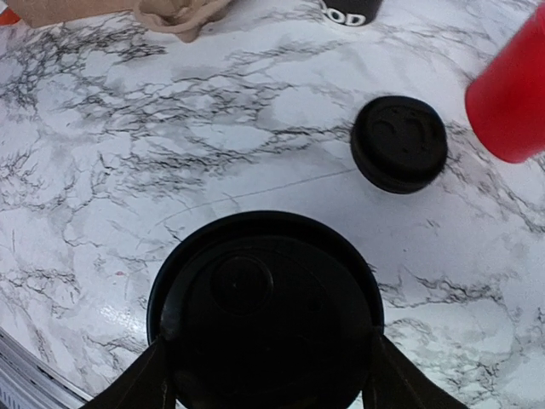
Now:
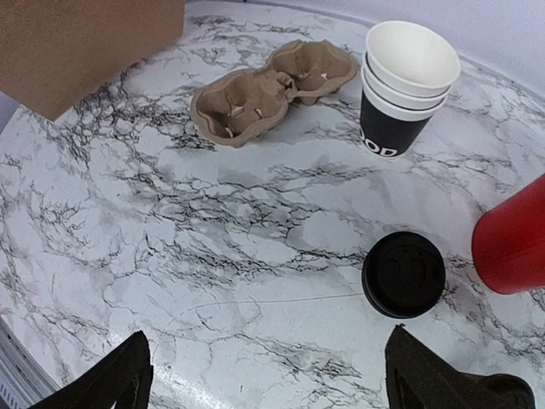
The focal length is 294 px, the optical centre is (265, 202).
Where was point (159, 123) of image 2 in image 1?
[105, 45]
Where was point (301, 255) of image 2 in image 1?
[275, 135]
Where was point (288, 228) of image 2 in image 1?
[256, 110]
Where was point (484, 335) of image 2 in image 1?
[502, 208]
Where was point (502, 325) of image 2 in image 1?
[518, 198]
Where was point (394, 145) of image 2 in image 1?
[361, 9]
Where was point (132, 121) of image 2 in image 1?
[77, 51]
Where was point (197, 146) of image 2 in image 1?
[147, 53]
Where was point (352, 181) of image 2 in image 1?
[321, 54]
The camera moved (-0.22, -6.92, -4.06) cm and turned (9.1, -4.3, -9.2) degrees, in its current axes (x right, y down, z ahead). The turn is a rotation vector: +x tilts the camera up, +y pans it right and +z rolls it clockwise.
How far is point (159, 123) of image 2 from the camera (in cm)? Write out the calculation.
In image 1: (105, 45)
Lens distortion: too large to triangulate
Depth ~ 39.0 cm
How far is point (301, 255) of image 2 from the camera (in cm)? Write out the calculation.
In image 1: (275, 135)
Lens distortion: small
Corrected for the turn = (275, 135) rotated by (-9.1, 4.3, 9.2) degrees = (303, 187)
Shift in y = 187 - 255 = -68 px
Pixels from centre = 187 - 202 = -15 px
Depth = (focal length * move down - pixels from centre * move ahead) / shift = (294 * (-6.92) - (-15) * (-4.06)) / (-68) = (-2034.48 - 60.9) / (-68) = -2095.38 / (-68) = 30.8 cm
